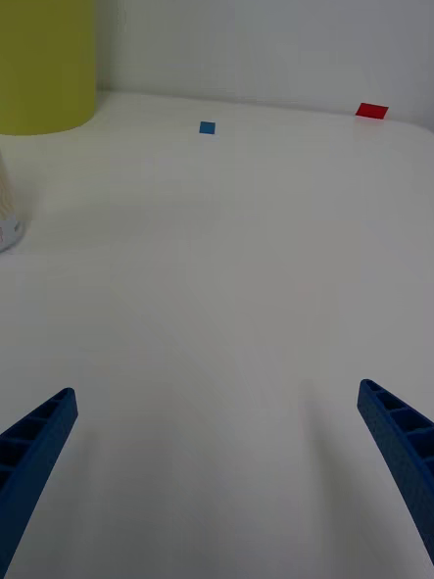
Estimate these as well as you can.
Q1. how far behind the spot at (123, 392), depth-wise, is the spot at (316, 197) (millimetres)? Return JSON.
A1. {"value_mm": 178}

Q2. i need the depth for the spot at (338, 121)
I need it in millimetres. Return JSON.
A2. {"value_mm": 553}

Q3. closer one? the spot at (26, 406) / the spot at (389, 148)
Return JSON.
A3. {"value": "spot at (26, 406)"}

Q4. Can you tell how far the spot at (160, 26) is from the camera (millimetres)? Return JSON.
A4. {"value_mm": 490}

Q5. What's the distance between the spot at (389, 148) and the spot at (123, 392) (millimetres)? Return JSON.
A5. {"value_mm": 472}

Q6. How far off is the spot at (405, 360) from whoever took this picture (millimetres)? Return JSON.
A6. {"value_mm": 241}

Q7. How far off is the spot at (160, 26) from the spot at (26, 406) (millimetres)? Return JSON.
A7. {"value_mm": 499}

